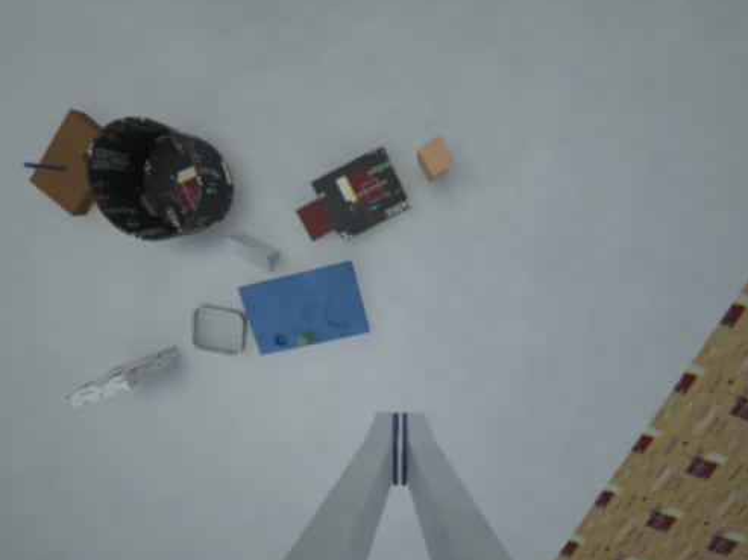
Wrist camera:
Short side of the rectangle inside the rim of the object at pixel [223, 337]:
6 cm
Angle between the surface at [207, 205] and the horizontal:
88°
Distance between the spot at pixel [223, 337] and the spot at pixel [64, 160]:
30 cm
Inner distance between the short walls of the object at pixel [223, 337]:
7 cm
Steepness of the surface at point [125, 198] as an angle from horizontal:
88°
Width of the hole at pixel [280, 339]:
2 cm
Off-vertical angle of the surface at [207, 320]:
90°
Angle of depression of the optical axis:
77°
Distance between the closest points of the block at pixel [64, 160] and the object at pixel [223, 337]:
19 cm
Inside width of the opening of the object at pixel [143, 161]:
12 cm
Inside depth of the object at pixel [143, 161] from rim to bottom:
8 cm
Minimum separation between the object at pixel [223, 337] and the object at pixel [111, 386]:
3 cm
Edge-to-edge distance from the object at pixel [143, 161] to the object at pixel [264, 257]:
3 cm
